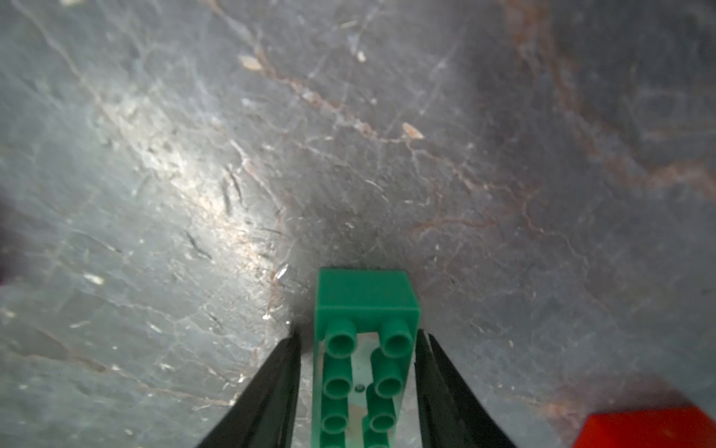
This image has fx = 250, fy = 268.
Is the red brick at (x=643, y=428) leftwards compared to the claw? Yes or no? no
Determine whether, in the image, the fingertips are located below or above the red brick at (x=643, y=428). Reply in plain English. In the image, the fingertips are above the red brick at (x=643, y=428).
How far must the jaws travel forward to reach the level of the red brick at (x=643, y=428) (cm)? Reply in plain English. The approach-axis offset between the TCP and the red brick at (x=643, y=428) is 0.7 centimeters.
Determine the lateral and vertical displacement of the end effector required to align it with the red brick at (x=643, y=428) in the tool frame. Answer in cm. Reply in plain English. The alignment correction needed for the red brick at (x=643, y=428) in gripper coordinates is 14.6 centimeters right and 5.7 centimeters down.
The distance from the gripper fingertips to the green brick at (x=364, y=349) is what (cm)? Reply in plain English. The green brick at (x=364, y=349) sits 1.9 centimeters from the gripper's fingertips.
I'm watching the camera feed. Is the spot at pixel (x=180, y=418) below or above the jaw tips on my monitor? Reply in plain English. In the image, the spot at pixel (x=180, y=418) is below the jaw tips.
